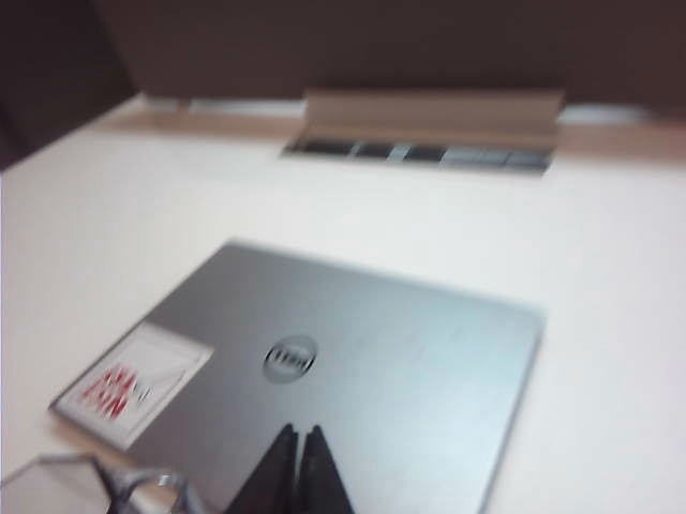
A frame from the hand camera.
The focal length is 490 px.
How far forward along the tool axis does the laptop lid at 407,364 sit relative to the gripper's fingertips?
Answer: I'd say 0.194 meters.
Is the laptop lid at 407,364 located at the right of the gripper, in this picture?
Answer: yes
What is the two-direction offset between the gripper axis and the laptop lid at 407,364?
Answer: Move 0.047 meters to the right and 0.166 meters down.
